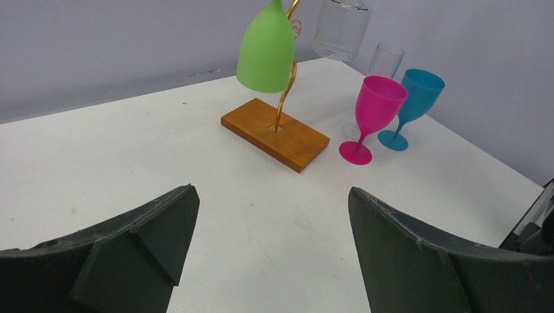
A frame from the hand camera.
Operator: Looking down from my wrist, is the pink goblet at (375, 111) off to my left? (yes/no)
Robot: No.
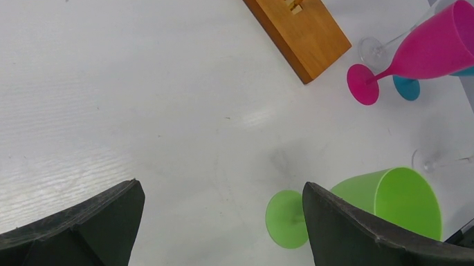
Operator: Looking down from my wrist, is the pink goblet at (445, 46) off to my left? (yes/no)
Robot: No.
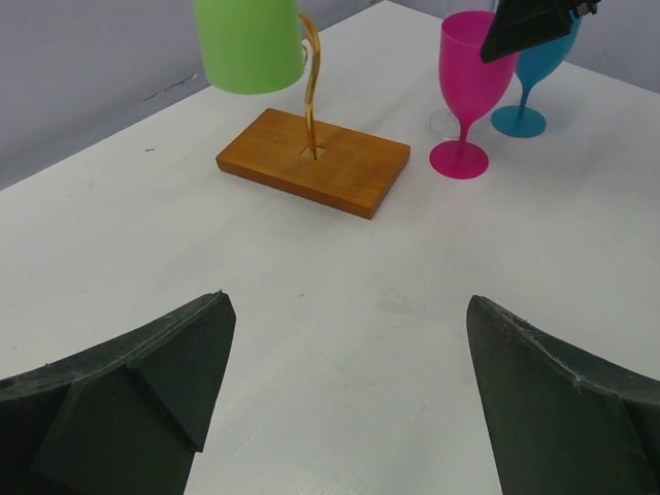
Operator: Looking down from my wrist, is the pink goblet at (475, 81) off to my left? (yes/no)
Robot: No.
